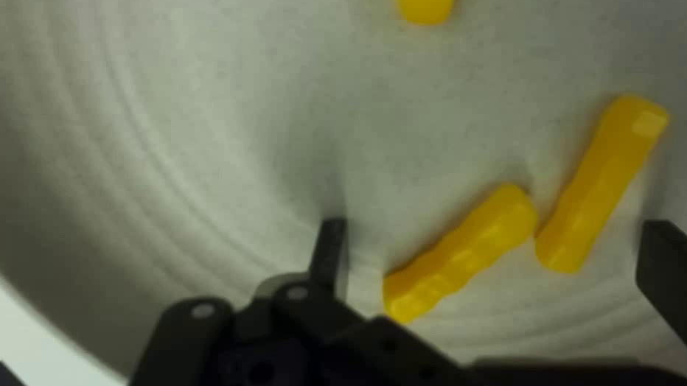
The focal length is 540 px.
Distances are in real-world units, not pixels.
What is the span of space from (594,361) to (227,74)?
140 millimetres

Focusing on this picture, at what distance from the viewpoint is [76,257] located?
14.4cm

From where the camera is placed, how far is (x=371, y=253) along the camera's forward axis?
0.161 m

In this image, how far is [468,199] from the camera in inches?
5.98

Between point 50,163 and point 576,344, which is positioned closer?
point 50,163

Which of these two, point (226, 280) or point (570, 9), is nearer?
point (570, 9)

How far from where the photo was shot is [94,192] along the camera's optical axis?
0.146 metres

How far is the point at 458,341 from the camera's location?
0.575 ft

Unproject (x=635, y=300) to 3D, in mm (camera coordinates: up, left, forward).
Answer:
(-34, -92, 164)

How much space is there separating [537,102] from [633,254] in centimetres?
6.0

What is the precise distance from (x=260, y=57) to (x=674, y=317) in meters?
0.125

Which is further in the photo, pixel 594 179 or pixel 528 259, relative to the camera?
pixel 528 259

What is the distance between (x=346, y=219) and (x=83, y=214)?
6.8cm

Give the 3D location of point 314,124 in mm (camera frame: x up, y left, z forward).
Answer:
(18, 8, 143)

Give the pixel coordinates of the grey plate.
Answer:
(207, 86)

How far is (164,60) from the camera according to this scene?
0.448 feet

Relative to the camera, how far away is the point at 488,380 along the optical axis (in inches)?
3.44

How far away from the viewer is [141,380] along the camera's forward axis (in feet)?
0.308
